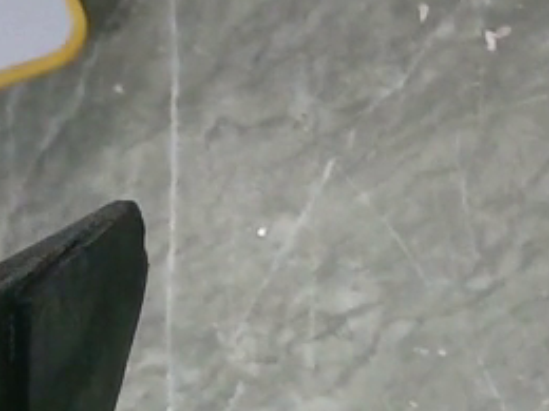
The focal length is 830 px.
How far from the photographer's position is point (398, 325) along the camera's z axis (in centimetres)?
33.7

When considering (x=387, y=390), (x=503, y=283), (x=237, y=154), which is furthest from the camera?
(x=237, y=154)

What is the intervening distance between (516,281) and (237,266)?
0.13 meters

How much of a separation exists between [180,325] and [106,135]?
0.10 metres

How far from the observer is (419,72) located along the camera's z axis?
13.14 inches

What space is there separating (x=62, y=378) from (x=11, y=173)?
1.158ft

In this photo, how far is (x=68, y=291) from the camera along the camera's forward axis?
0.12 metres

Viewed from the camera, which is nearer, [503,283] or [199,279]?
[503,283]

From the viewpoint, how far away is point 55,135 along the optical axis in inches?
17.19

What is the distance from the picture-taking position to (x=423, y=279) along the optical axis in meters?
0.33

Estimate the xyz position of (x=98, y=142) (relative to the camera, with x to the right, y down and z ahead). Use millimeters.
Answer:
(-85, -32, 422)

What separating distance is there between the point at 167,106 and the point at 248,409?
0.14 m

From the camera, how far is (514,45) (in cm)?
31.3

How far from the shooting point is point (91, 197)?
0.42m

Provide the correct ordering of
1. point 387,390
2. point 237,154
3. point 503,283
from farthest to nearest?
point 237,154
point 387,390
point 503,283

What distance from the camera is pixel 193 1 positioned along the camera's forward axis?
0.39 m

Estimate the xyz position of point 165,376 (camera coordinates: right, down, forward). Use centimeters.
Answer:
(-4.8, 7.7, 39.6)

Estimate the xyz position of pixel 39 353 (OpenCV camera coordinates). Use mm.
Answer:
(-29, 18, 110)

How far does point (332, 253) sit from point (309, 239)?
13 millimetres

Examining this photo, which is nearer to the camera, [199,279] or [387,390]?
[387,390]

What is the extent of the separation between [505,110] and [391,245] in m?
0.07

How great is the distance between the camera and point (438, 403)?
328 mm
